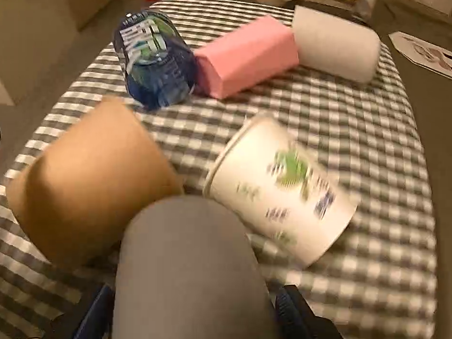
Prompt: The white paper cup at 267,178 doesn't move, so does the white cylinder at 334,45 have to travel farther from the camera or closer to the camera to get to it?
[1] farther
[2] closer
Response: 2

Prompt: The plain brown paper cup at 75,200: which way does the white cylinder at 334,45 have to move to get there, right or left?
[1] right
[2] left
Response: 2

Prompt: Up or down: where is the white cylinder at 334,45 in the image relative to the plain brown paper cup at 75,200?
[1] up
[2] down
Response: 1

